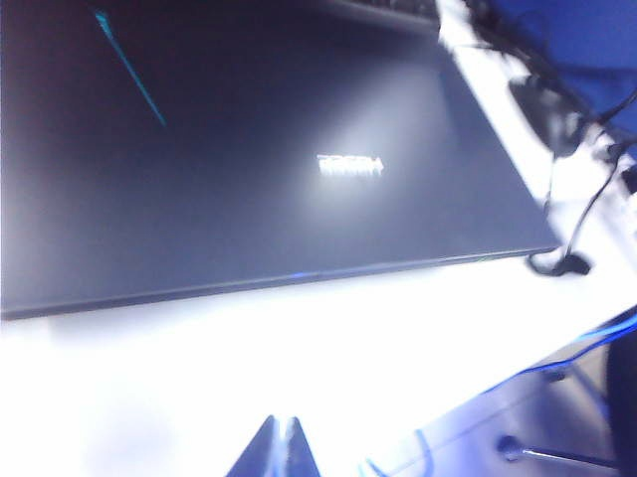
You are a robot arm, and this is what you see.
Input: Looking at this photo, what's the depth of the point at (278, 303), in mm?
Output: 293 millimeters
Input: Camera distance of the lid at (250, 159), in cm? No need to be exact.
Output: 26 centimeters
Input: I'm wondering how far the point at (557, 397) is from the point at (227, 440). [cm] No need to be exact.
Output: 141 centimeters
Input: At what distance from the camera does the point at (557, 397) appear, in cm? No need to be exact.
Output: 137 centimeters
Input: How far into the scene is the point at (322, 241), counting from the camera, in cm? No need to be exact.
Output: 25 centimeters
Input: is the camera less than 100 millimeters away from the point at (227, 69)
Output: no
